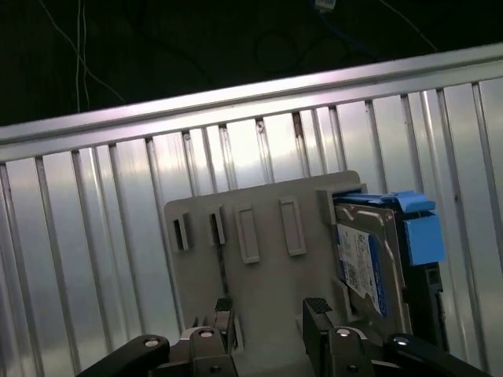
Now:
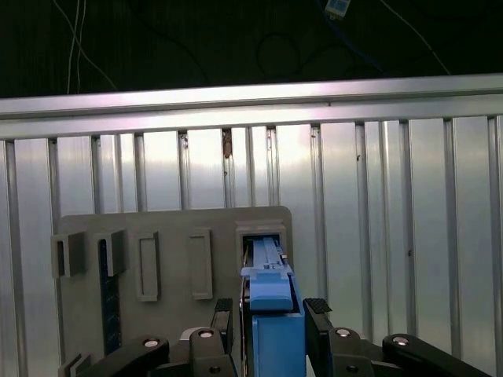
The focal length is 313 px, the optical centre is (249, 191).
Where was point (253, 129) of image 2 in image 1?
[317, 110]
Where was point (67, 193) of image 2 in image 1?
[167, 183]
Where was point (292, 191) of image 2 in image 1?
[356, 157]
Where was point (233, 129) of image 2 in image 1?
[301, 112]
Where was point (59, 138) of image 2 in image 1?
[154, 137]
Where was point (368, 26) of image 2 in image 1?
[357, 15]
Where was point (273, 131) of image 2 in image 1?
[333, 110]
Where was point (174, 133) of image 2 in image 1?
[253, 120]
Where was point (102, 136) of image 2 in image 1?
[191, 130]
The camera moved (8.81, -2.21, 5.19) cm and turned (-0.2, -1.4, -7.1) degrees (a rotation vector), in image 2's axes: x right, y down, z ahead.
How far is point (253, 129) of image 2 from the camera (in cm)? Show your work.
Same point in image 1: (317, 110)
Lens distortion: small
With the camera's turn undone = (317, 110) rotated by (0.2, 1.4, 7.1) degrees = (335, 118)
Parallax in x = 335 - 253 = 82 px
Pixels from centre = 335 - 249 = 86 px
Depth = (focal length * move right - pixels from centre * move ahead) / parallax = (313 * 8.81 - 86 * 5.19) / 82 = (2757.53 - 446.34) / 82 = 2311.19 / 82 = 28.2 cm
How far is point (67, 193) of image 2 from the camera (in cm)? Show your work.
Same point in image 1: (167, 183)
Lens distortion: small
With the camera's turn undone = (167, 183) rotated by (0.2, 1.4, 7.1) degrees = (177, 172)
Parallax in x = 177 - 67 = 110 px
Pixels from centre = 177 - 249 = -72 px
Depth = (focal length * move right - pixels from centre * move ahead) / parallax = (313 * 8.81 - (-72) * 5.19) / 110 = (2757.53 - (-373.68)) / 110 = 3131.21 / 110 = 28.5 cm
